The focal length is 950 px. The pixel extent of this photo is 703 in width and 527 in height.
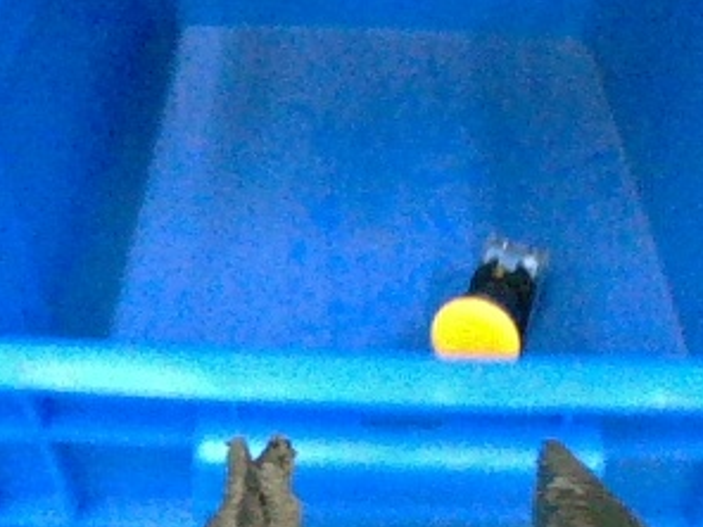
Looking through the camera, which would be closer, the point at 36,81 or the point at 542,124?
the point at 36,81

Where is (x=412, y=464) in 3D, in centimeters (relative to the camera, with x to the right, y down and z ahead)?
(1.5, 5.0, 23.6)

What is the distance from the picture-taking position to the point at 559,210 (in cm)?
53.3

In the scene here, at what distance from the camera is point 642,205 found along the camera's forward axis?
530 millimetres

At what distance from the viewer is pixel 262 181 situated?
55.0cm

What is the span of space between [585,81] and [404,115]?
0.408 feet

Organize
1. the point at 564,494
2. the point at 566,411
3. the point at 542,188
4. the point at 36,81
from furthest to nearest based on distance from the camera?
1. the point at 542,188
2. the point at 36,81
3. the point at 566,411
4. the point at 564,494

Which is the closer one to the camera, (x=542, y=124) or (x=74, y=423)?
(x=74, y=423)

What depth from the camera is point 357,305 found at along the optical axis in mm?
485

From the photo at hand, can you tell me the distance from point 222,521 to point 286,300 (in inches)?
15.87

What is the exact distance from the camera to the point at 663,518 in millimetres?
288

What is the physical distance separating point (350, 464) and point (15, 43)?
243mm

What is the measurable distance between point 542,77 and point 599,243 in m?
0.159

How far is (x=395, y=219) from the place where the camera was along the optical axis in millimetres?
530

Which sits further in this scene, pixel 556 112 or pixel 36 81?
pixel 556 112

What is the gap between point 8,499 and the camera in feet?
0.918

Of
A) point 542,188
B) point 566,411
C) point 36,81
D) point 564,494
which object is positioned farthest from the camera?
point 542,188

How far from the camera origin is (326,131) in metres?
0.585

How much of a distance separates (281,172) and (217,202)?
45 mm

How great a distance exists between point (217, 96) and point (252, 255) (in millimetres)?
149

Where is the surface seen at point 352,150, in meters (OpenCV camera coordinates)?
(0.001, -0.068, 0.572)

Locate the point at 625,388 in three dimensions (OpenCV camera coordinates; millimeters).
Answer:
(66, 30, 230)

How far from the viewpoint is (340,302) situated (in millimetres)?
485
